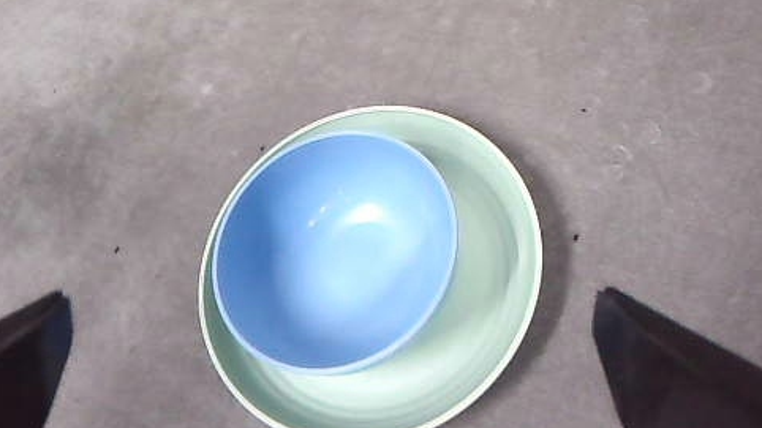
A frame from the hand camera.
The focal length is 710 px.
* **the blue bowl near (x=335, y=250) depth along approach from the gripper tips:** 28 cm
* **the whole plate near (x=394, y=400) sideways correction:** 3 cm right
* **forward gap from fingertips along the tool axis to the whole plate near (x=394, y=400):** 20 cm
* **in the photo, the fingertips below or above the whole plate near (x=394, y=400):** Above
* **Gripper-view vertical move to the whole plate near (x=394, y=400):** Down
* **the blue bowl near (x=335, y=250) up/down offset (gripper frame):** 15 cm down
